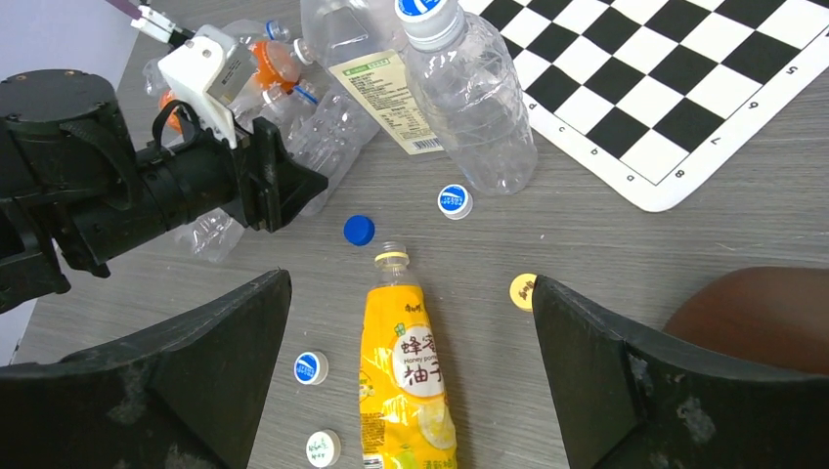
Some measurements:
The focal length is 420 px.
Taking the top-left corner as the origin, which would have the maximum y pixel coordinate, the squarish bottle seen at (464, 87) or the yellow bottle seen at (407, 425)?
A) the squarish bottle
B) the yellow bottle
B
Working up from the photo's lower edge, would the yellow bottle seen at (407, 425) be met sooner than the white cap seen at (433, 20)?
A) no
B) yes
B
